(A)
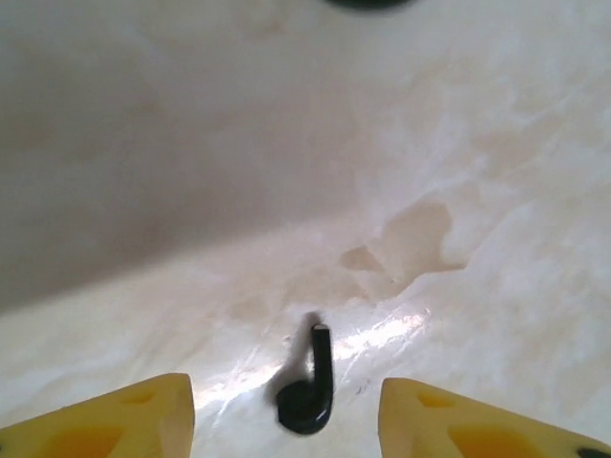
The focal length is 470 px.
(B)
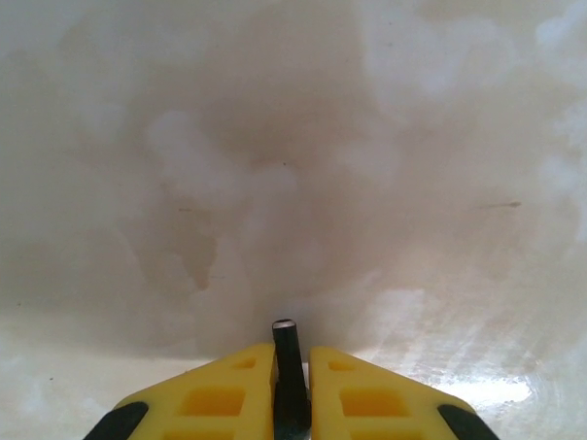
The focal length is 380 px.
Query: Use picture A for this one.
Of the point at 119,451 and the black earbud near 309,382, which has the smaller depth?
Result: The point at 119,451
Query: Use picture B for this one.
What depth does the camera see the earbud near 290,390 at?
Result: 0.086 metres
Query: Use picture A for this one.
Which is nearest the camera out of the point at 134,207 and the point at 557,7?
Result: The point at 134,207
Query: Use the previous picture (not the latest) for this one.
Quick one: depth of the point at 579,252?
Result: 0.177 metres
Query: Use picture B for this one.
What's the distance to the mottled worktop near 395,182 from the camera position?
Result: 0.087 metres
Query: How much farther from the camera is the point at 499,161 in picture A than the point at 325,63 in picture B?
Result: 0.074 metres
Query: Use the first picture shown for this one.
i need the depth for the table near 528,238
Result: 0.166 metres
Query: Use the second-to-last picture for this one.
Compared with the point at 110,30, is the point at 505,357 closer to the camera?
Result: No
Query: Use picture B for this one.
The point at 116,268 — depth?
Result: 0.089 metres
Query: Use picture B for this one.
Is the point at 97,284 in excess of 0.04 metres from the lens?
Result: Yes
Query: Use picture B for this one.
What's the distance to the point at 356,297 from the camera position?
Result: 0.094 metres
